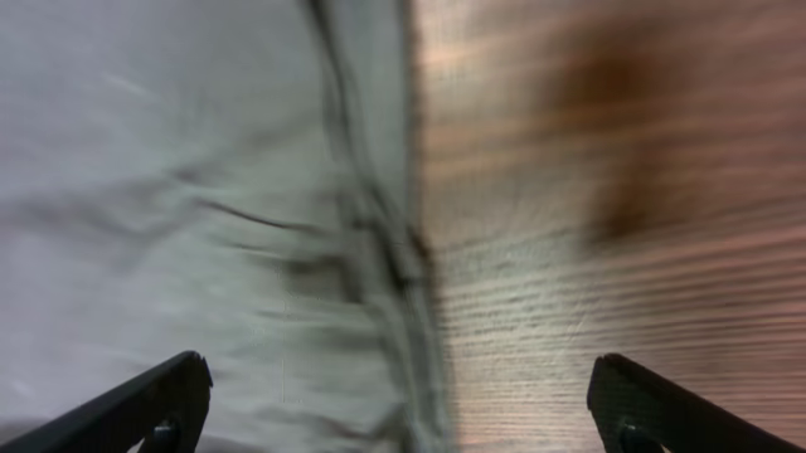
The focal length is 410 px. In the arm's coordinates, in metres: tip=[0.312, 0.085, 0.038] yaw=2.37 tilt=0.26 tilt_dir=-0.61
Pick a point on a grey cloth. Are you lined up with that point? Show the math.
Grey cloth: at (205, 234)
Where the gripper would land: (435, 268)
Error right in the image ~ -0.091 m
Error up in the image ~ 0.000 m
Image right, in the arm's axes = (cos(yaw), sin(yaw)) = (cos(2.37), sin(2.37)) = (-0.717, 0.697)
Image up, in the arm's axes = (-sin(yaw), cos(yaw)) = (-0.697, -0.717)
Move = error right * image right + error up * image up = -0.091 * (-0.717, 0.697) + 0.000 * (-0.697, -0.717) = (0.065, -0.063) m
New position = tip + move = (0.312, 0.085) + (0.065, -0.063) = (0.377, 0.022) m
Distance to move = sqrt(0.065**2 + (-0.063)**2) = 0.091 m
Lined up (within 0.02 m)? 0.091 >= 0.02, so no
